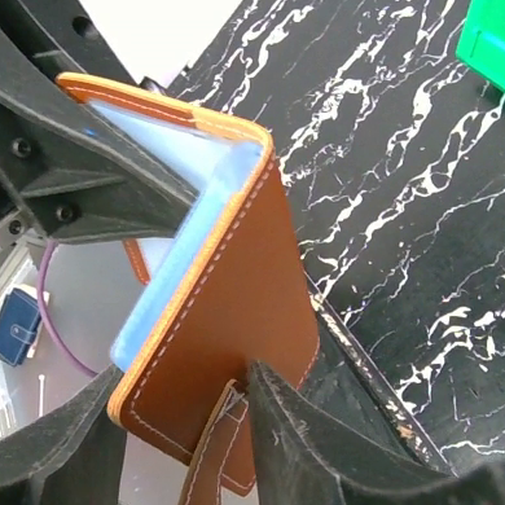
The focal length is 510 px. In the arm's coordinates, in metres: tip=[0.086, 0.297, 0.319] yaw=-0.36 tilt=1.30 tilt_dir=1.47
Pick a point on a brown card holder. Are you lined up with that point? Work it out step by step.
Brown card holder: at (240, 310)
Spot straight below the gripper: (481, 436)
Offset right in the picture ≈ 0.023 m, after correcting for the viewing angle (in raw pixels, the point is left of the landing spot)
Offset up in the picture ≈ 0.013 m
Picture right, in the arm's axes = (cos(yaw), sin(yaw)) = (cos(-0.36), sin(-0.36)) = (0.936, -0.352)
Picture up, in the arm's axes = (-sin(yaw), cos(yaw)) = (0.352, 0.936)
Move = offset right × picture right + offset up × picture up = 0.023 × (0.936, -0.352) + 0.013 × (0.352, 0.936) = (0.026, 0.004) m
Goal = tip + move = (0.086, 0.297) + (0.026, 0.004) = (0.112, 0.301) m
Distance to move = √(0.026² + 0.004²) = 0.026 m
Lined up (within 0.02 m)? 0.026 ≥ 0.02, so no
